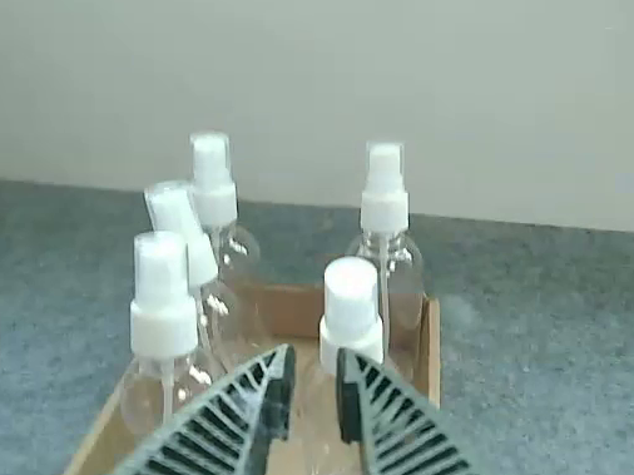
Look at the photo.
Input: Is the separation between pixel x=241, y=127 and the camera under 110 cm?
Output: yep
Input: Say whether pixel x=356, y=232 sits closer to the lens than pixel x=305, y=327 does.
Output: nope
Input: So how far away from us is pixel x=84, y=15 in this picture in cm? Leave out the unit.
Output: 44.9
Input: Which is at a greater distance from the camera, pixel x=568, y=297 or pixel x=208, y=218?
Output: pixel x=568, y=297
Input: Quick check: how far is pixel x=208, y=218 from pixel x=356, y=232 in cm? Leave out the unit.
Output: 20.2
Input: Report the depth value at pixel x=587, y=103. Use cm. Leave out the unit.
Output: 39.9
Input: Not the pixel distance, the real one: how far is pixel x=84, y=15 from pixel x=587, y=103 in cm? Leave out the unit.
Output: 38.1
